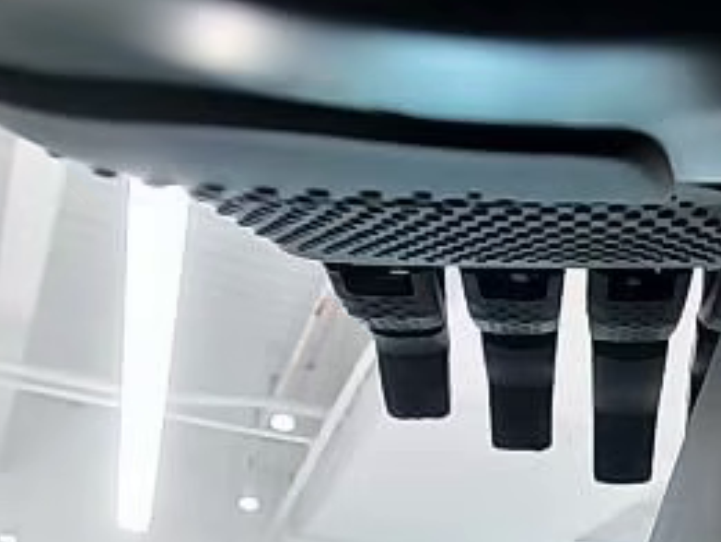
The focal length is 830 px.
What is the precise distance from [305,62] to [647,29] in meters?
0.023

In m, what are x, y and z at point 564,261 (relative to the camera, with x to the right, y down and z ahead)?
(0.024, -0.002, 0.099)

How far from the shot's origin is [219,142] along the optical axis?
72 millimetres

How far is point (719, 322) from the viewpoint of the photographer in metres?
0.120

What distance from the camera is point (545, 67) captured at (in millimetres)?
59

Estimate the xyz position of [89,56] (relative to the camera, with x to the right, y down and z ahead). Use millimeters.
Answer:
(-17, -14, 67)

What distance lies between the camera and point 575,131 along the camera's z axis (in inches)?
2.51

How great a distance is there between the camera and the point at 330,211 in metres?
0.088

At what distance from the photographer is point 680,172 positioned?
0.217 ft

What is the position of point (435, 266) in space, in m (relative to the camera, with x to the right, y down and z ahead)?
(0.011, -0.001, 0.124)

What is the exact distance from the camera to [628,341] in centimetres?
14.5

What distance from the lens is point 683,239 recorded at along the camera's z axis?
85 mm

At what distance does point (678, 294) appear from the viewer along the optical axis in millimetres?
120
